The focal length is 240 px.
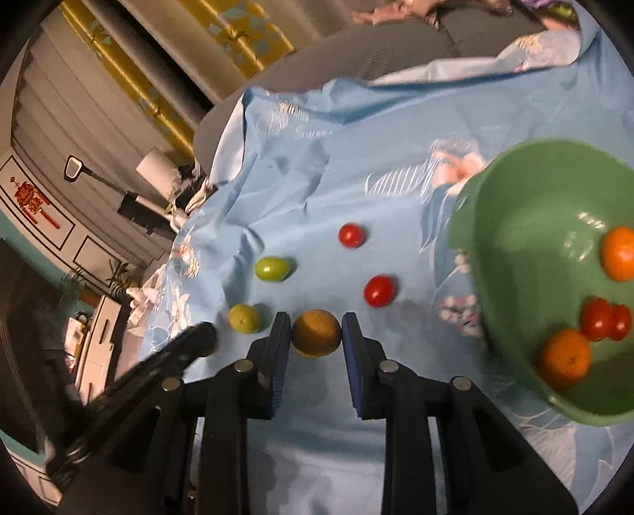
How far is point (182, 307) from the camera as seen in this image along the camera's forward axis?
365mm

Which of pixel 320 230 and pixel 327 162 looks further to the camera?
pixel 327 162

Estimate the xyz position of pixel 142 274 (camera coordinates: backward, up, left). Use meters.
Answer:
(-1.953, -0.149, 1.748)

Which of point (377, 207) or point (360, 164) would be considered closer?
point (377, 207)

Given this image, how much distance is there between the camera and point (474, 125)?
25.3cm

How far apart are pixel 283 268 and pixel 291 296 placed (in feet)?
0.11

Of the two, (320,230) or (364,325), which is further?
(320,230)

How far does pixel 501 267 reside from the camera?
0.16 meters

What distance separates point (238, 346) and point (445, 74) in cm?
57.5

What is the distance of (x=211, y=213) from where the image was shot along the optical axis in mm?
515

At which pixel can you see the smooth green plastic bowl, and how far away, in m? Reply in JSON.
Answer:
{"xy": [511, 221], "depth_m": 0.159}

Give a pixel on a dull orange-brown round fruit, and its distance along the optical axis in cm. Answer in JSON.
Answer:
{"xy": [316, 334], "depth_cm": 11.3}

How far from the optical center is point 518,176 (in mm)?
134

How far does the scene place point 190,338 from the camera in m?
0.14

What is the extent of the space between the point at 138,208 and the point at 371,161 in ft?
4.45

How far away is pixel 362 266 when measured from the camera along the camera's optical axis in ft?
0.80

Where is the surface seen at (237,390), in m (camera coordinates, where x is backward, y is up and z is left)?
(-0.065, -0.041, 0.025)

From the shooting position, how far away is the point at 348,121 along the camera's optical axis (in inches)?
18.04

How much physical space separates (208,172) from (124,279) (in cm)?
196.1
